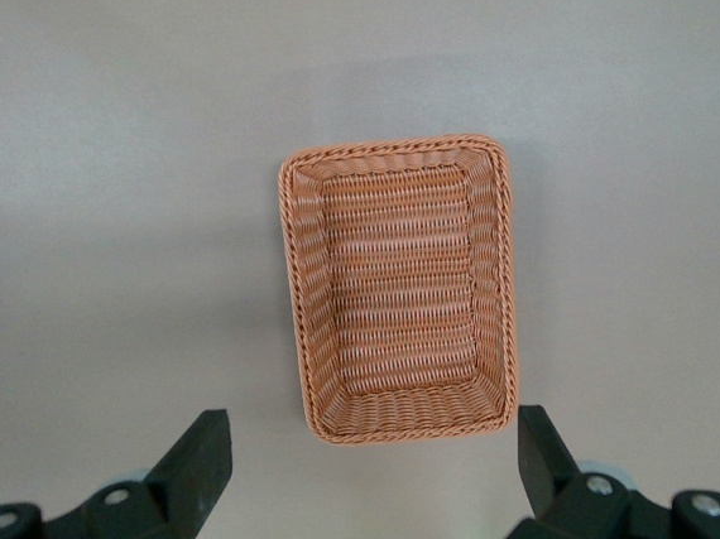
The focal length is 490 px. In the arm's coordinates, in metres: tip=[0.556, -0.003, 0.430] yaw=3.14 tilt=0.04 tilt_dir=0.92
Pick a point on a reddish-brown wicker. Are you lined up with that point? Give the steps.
Reddish-brown wicker: at (397, 226)
Where the gripper would land: (402, 236)
Offset right in the picture ≈ -0.006 m
Offset up in the picture ≈ 0.012 m
Picture right, in the arm's axes = (cos(yaw), sin(yaw)) = (cos(3.14), sin(3.14)) = (-1.000, 0.002)
Picture up, in the arm's axes = (-sin(yaw), cos(yaw)) = (-0.002, -1.000)
Move = offset right × picture right + offset up × picture up = -0.006 × (-1.000, 0.002) + 0.012 × (-0.002, -1.000) = (0.006, -0.012) m
Goal = tip + move = (0.556, -0.003) + (0.006, -0.012) = (0.562, -0.015) m
Length of the move = √(0.006² + (-0.012)²) = 0.013 m
Lined up (within 0.02 m)? 0.013 < 0.02, so yes
